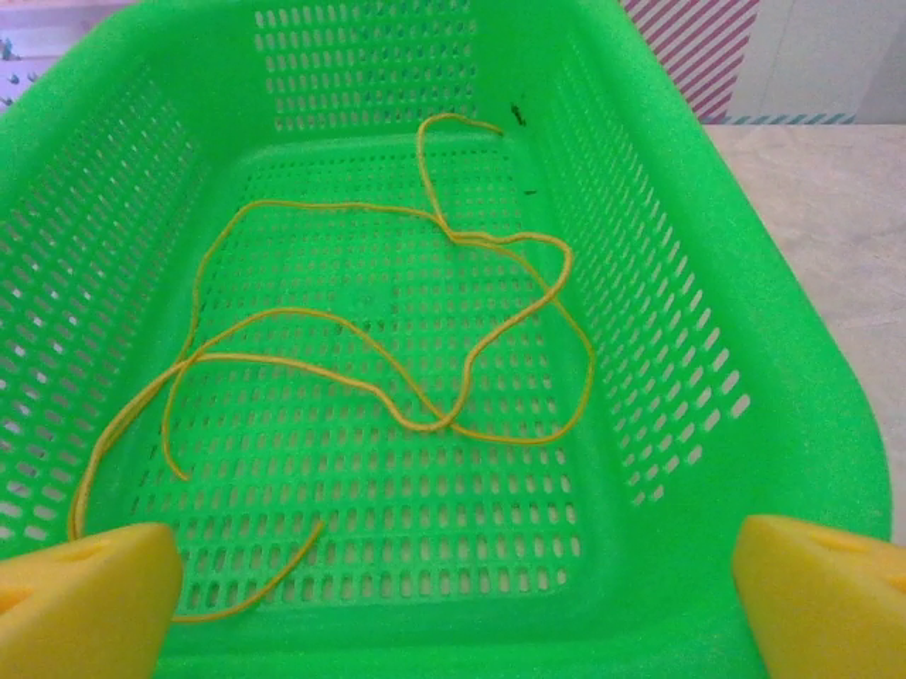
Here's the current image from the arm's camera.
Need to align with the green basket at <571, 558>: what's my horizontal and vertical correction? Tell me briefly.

Roughly 1.6 inches right and 3.0 inches down.

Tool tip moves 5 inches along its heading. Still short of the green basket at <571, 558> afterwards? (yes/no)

no

